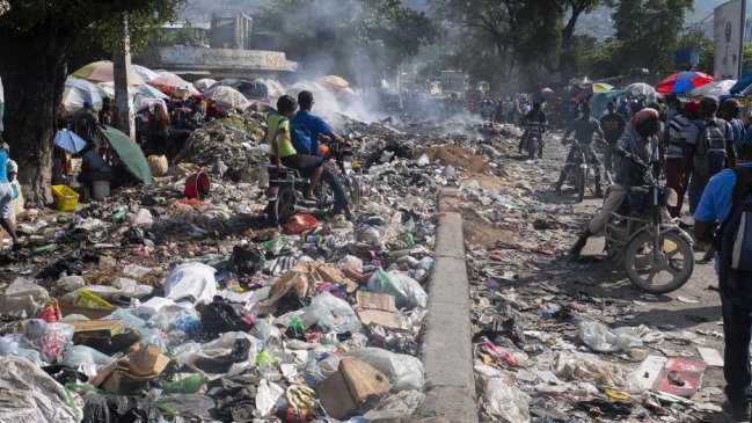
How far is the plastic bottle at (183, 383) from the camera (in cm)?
393.0
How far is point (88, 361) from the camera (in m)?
4.164
